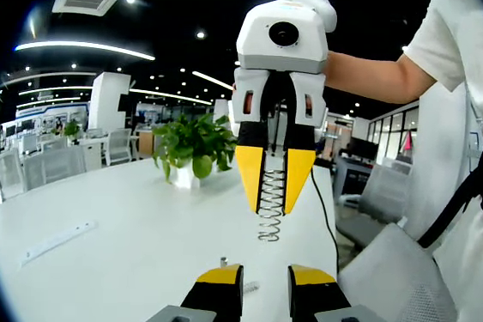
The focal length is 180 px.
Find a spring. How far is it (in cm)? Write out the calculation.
Position in the image: (272, 197)
Endpoints: (260, 204), (282, 206)
Span in the image = sqrt((282 - 260)^2 + (206 - 204)^2) = 22 px
Actual span ≈ 1.6 cm
Distance = focal length * actual span / span in the image = 180 * 1.6 / 22 = 13.1 cm
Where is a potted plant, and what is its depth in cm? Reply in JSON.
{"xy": [196, 143], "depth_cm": 59.2}
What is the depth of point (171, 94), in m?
5.201
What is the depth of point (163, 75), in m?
4.555
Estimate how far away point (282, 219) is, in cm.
55.9
